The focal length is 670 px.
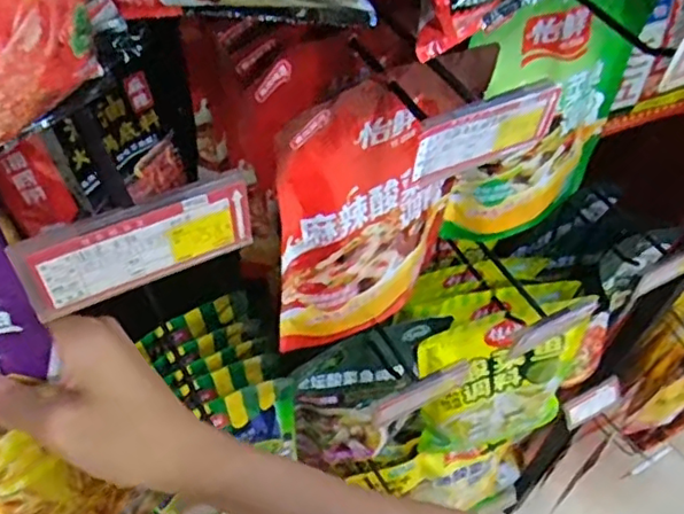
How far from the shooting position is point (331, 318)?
570 mm

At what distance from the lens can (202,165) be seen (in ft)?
2.071

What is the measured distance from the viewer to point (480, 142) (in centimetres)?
36.2

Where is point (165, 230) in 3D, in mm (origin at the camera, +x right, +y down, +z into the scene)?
(-78, -12, 295)

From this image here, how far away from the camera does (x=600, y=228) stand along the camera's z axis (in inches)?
32.42

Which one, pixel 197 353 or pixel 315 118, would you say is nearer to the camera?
pixel 315 118

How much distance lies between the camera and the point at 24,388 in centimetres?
34.7

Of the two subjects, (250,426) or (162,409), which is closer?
(162,409)

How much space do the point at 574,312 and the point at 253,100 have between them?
0.385 m

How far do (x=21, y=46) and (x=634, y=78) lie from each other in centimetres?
58.5

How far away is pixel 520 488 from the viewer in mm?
1447

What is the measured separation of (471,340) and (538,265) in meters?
0.142

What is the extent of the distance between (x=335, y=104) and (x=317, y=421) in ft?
1.514

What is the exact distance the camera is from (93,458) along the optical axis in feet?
1.082

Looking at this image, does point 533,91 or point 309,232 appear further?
point 309,232

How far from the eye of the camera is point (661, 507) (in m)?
1.836

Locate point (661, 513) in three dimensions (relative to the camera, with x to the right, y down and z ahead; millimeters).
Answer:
(882, 708, 1851)

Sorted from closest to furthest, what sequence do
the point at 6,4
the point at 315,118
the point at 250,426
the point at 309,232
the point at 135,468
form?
1. the point at 6,4
2. the point at 135,468
3. the point at 315,118
4. the point at 309,232
5. the point at 250,426

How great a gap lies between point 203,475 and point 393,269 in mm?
266

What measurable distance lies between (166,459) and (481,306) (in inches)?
18.35

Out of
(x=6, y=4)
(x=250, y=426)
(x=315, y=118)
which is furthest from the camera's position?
(x=250, y=426)

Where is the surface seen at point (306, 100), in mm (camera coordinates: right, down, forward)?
(-24, -107, 460)

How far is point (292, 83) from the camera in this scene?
45.1 centimetres
